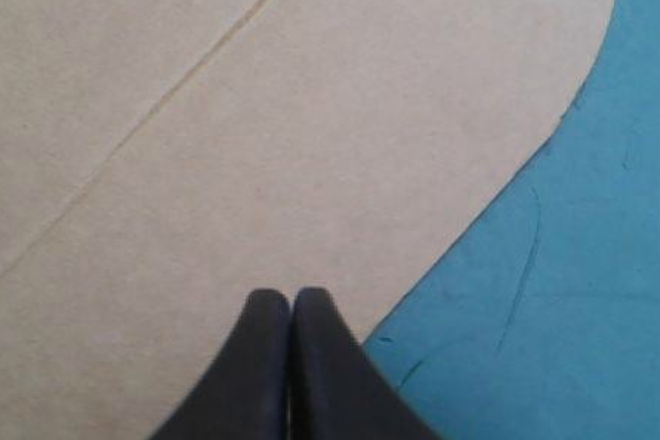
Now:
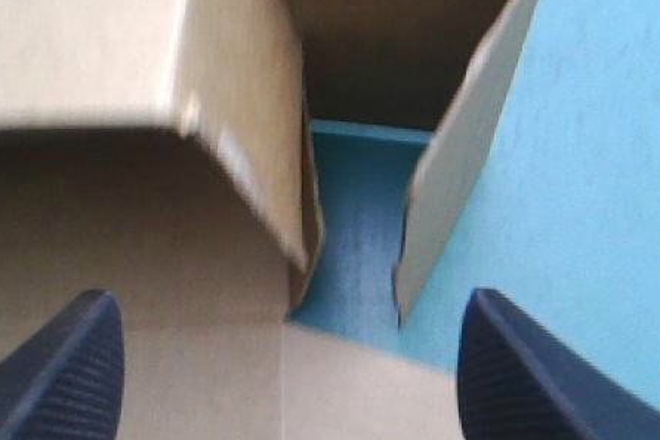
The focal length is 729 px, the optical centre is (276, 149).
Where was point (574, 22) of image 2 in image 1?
out of view
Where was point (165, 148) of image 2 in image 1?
out of view
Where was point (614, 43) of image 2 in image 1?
out of view
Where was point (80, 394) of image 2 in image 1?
on the gripper
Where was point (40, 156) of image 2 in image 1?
out of view
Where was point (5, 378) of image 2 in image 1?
on the gripper
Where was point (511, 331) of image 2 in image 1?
on the gripper
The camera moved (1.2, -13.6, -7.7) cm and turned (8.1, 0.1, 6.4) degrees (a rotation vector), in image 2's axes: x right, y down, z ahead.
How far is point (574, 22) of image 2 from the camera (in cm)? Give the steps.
Same point in image 1: out of view, so can't triangulate
Estimated depth ~ 39.3 cm
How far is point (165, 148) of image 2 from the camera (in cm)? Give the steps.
Same point in image 1: out of view, so can't triangulate
Estimated depth ~ 39.3 cm
